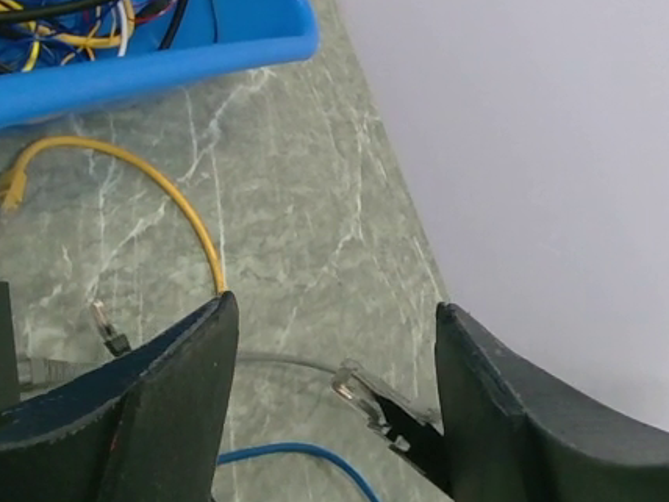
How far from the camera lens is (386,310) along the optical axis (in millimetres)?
662

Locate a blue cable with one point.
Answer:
(344, 465)

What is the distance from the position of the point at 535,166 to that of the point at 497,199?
0.063 metres

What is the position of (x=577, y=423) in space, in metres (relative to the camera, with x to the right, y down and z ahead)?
(0.031, 0.022, 0.076)

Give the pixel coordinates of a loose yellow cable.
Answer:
(158, 182)

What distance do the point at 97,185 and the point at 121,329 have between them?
9.7cm

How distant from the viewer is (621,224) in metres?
0.716

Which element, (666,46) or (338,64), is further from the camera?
(338,64)

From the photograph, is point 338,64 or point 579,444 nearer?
point 579,444

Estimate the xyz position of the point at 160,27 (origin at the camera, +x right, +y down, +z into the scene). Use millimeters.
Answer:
(-134, -172, 471)

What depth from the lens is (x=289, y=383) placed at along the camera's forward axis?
0.486 m

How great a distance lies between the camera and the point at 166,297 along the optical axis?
0.415m

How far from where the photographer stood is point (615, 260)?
28.44 inches

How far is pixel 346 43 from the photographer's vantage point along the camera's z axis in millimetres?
839

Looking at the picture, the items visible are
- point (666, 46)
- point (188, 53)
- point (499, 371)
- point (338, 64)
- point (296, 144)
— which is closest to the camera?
point (499, 371)

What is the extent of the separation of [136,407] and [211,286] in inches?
14.77

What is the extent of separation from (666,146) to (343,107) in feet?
1.260

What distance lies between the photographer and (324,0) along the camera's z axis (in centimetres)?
83.3

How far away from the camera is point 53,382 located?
319mm
